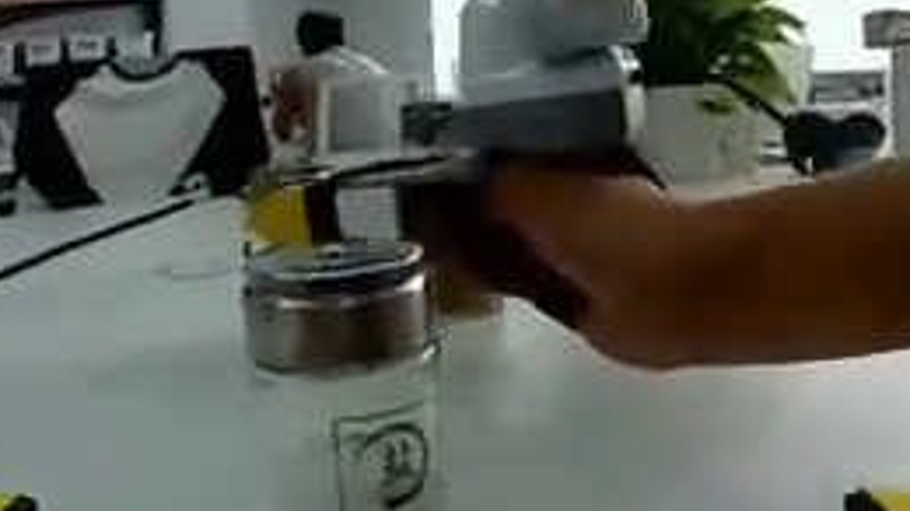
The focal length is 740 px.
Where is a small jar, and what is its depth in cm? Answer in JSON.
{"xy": [341, 334], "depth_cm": 15.4}
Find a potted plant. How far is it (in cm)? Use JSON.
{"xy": [715, 78], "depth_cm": 98.6}
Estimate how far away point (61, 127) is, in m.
1.177
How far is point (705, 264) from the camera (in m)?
0.230
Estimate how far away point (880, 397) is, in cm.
25.2
